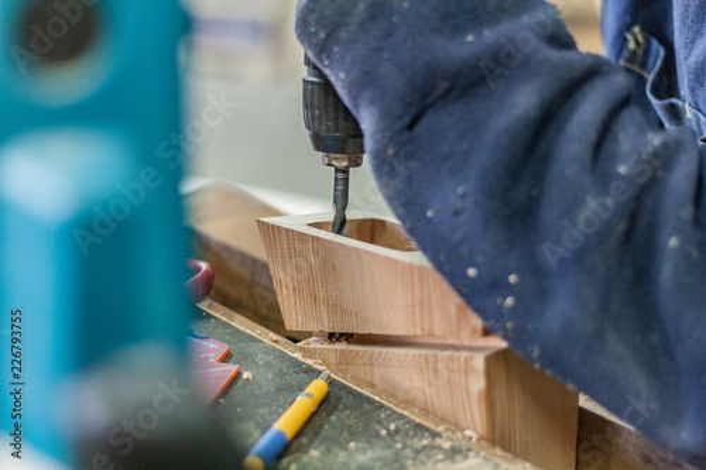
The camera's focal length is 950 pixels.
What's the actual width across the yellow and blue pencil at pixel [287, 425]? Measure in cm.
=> 1.4 centimetres
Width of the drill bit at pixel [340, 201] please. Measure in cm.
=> 1.1 centimetres
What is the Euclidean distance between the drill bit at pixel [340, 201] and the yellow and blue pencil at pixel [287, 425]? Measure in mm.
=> 188 millimetres
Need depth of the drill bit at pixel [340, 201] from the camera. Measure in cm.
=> 71.9 centimetres
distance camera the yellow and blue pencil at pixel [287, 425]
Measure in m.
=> 0.607 metres
